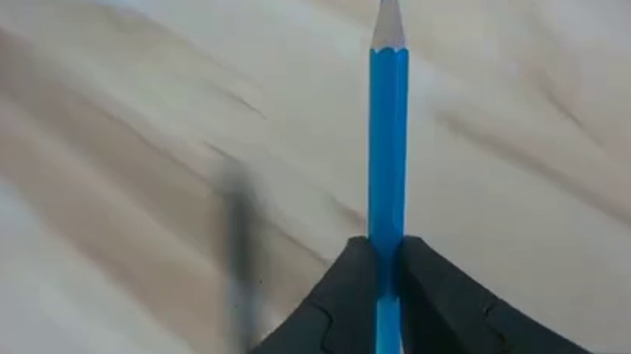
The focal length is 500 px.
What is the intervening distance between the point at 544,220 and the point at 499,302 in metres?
0.13

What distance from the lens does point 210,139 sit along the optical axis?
244 mm

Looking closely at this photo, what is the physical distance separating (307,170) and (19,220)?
7.34 inches

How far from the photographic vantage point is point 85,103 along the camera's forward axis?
27.4cm

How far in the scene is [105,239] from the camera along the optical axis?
0.893 ft

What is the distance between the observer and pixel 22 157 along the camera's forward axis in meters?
0.29

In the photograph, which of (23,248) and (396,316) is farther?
(23,248)

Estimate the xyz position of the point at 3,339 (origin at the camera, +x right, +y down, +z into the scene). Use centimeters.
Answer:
(-18.7, 9.7, 30.6)

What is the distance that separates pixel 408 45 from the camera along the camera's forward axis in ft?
0.66

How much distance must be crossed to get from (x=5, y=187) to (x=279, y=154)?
0.598ft

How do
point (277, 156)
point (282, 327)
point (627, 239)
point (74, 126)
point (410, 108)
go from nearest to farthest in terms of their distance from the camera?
point (282, 327)
point (627, 239)
point (410, 108)
point (277, 156)
point (74, 126)

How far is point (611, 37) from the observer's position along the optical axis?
0.17m

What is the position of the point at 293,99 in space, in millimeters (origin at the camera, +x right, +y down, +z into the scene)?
(-10, -35, 226)

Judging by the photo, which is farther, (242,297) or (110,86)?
(110,86)

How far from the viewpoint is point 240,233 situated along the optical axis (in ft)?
0.78

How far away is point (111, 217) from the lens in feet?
0.89

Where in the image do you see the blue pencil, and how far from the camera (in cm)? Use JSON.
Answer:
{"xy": [388, 120], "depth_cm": 9.8}
